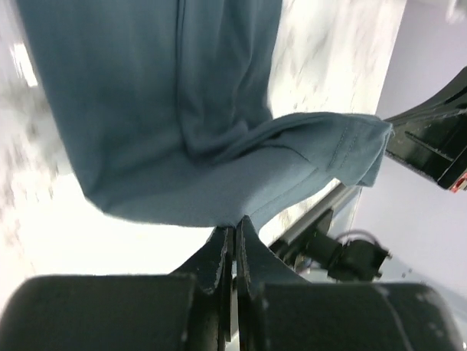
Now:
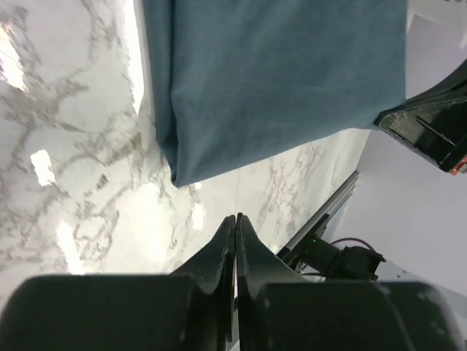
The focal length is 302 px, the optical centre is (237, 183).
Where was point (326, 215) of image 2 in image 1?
[329, 210]
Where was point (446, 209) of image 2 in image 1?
[461, 202]
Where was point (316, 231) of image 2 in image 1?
[318, 225]
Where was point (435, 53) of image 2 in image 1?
[435, 38]
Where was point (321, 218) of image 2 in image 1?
[324, 213]
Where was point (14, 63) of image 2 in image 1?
out of view
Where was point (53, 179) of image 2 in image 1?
out of view
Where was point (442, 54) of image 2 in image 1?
[442, 39]
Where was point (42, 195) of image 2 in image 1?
out of view
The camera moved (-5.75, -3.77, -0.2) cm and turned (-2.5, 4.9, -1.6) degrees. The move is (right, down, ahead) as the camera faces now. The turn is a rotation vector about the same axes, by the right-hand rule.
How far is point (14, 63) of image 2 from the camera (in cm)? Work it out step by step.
Match in image 1: out of view, so can't triangulate
Depth ≈ 10.9 cm
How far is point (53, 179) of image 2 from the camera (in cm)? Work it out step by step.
Match in image 1: out of view, so can't triangulate
Depth ≈ 14.0 cm
